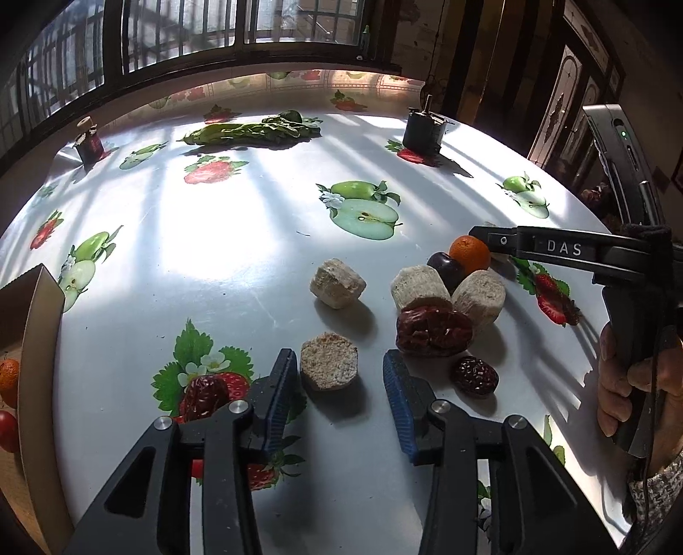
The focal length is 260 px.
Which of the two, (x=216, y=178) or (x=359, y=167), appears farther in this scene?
(x=359, y=167)

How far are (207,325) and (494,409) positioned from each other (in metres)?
0.167

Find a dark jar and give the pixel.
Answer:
(89, 143)

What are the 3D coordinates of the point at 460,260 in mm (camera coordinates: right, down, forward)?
(84, -19, 168)

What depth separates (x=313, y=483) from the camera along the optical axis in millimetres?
90

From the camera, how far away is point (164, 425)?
62 millimetres

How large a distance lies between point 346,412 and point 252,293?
8.5cm

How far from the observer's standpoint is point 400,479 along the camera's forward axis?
93 mm

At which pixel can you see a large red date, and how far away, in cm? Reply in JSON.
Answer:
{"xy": [433, 330], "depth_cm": 12.0}

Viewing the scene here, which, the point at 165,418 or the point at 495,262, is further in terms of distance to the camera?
the point at 495,262

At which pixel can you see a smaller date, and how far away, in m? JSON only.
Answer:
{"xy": [474, 377], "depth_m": 0.115}

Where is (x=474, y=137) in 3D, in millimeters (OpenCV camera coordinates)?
(247, -278, 380)

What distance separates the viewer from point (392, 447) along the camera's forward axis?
0.103m

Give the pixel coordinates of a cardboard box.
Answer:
[40,341]

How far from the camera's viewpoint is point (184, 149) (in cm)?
28.6

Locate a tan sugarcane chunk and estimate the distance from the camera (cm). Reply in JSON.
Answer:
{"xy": [329, 361], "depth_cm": 11.8}

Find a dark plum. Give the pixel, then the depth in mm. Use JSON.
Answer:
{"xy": [445, 267], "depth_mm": 157}

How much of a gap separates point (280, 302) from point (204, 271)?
0.188ft

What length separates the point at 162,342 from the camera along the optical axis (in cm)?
12.0

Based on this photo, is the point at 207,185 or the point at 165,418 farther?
the point at 207,185

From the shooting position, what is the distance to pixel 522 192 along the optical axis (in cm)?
29.3

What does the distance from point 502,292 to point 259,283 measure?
0.145 meters

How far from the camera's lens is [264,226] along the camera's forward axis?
187 mm
